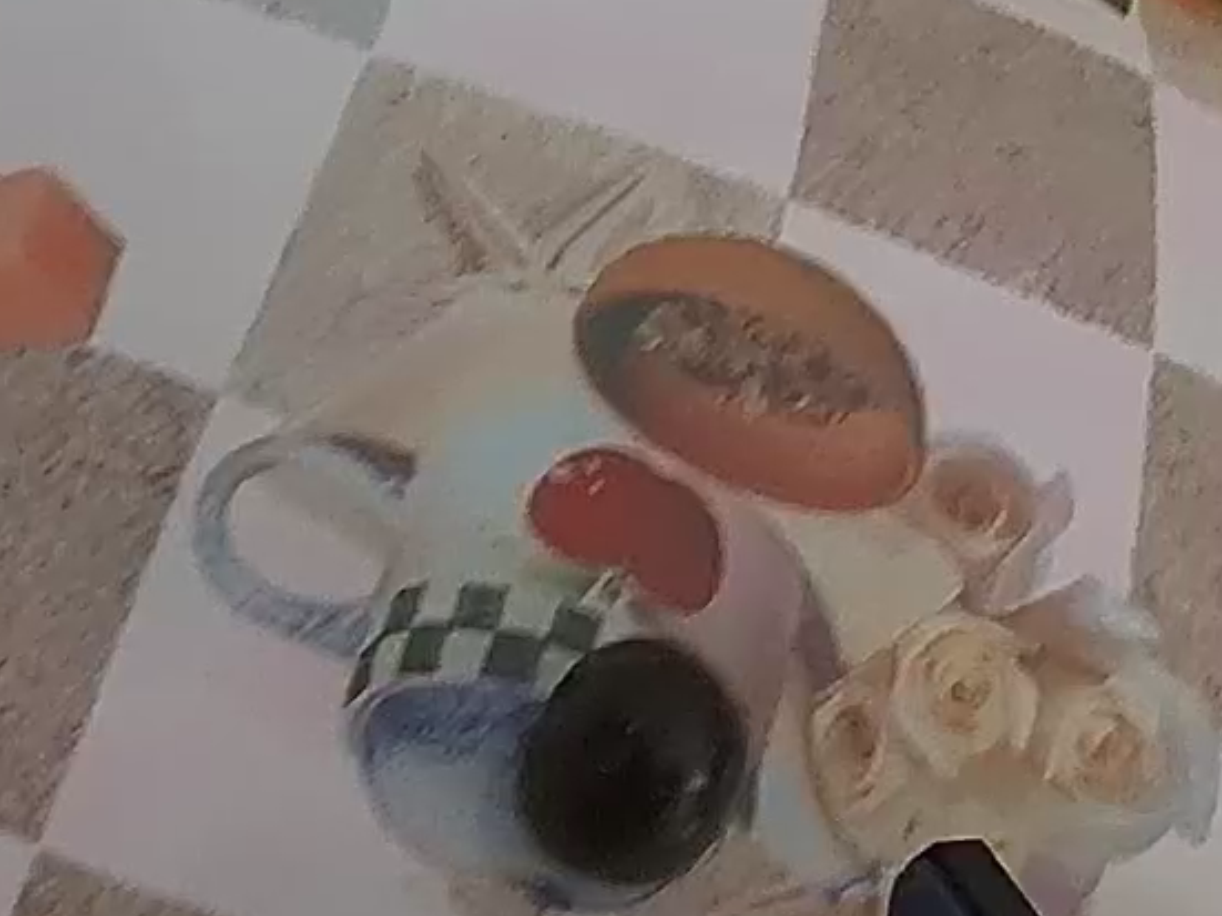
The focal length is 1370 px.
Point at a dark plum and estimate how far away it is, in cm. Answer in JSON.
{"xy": [626, 764], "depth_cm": 13.8}
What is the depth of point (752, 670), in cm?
16.8
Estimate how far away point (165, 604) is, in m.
0.16
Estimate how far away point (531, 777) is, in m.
0.14
